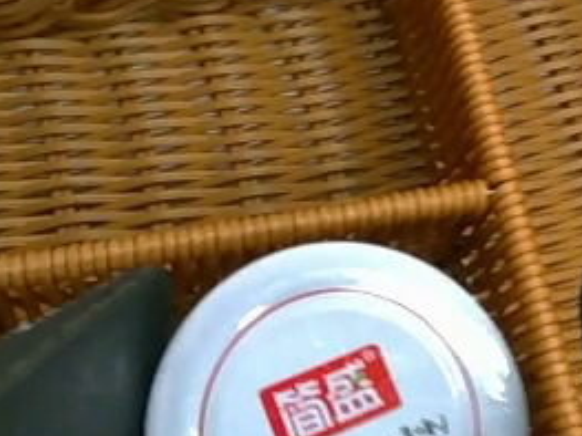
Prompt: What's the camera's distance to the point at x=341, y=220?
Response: 19.5 centimeters

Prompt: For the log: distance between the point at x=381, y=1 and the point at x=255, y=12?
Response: 3.9 centimeters

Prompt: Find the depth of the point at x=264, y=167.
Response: 25.5 centimeters

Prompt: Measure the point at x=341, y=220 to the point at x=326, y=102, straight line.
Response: 7.5 centimeters

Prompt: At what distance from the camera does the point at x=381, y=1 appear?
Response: 26.8 centimeters

